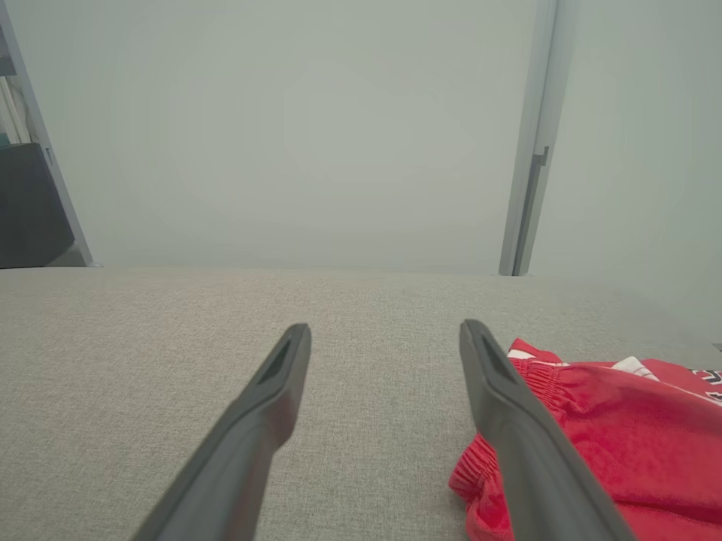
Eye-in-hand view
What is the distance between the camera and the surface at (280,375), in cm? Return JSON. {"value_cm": 8.9}
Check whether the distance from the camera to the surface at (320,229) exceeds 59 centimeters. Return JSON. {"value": true}
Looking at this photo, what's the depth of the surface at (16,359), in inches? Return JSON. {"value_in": 14.0}
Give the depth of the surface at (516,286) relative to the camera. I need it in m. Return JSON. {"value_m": 0.456}
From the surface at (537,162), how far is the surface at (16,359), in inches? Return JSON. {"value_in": 31.4}
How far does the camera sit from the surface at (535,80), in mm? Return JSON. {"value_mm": 632}
